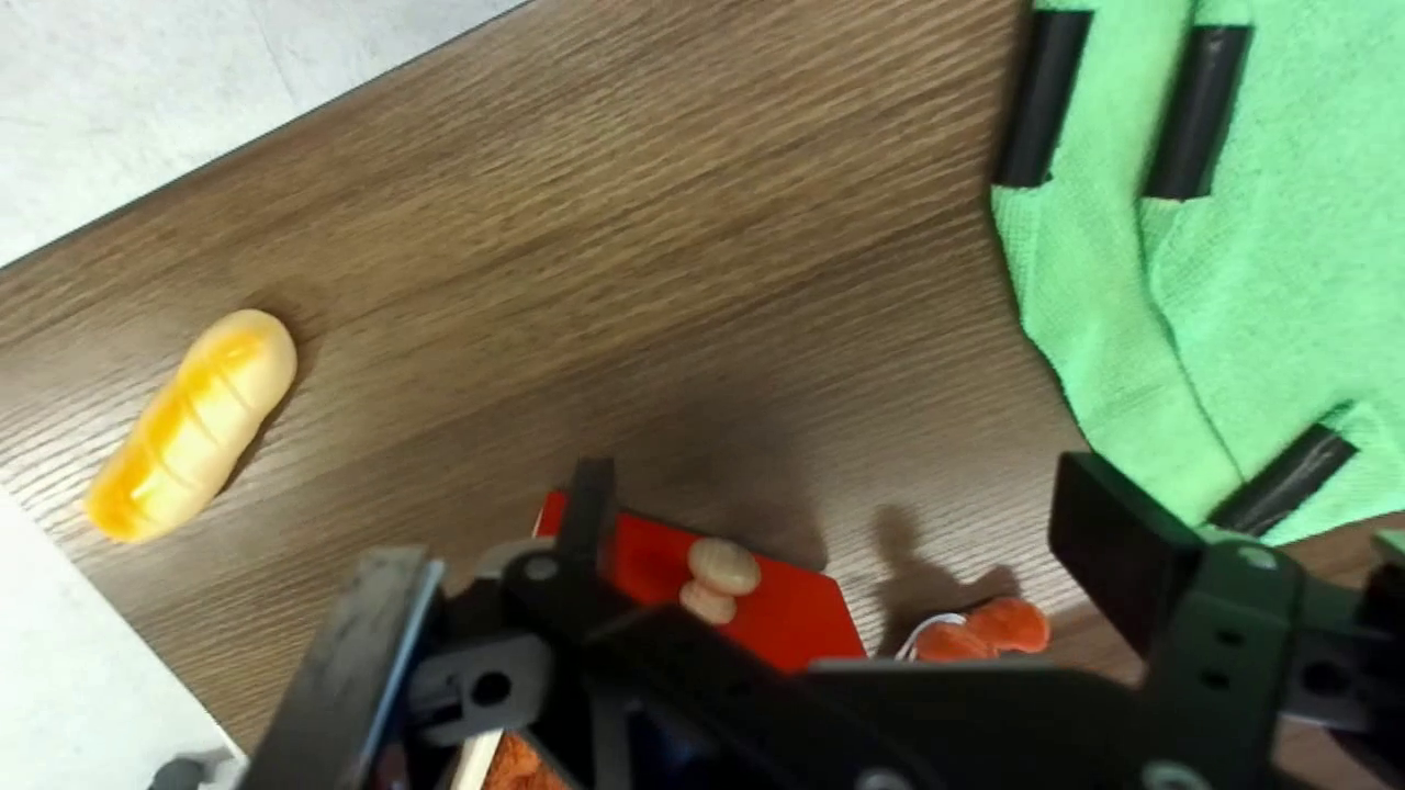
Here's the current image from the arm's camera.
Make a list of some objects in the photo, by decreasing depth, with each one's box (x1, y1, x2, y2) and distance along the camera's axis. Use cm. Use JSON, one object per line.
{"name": "orange toy food", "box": [966, 598, 1050, 653], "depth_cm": 28.9}
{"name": "red box", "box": [536, 492, 866, 673], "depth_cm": 27.8}
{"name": "beige knob", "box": [688, 538, 761, 596], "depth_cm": 27.7}
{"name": "black tape strip", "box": [1210, 425, 1357, 537], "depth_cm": 27.0}
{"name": "toy bread roll", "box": [85, 309, 296, 542], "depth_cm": 25.9}
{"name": "green cloth", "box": [992, 0, 1405, 543], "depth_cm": 25.7}
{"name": "black tape strip", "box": [1145, 26, 1251, 201], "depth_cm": 22.5}
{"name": "black tape strip", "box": [994, 12, 1092, 188], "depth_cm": 22.2}

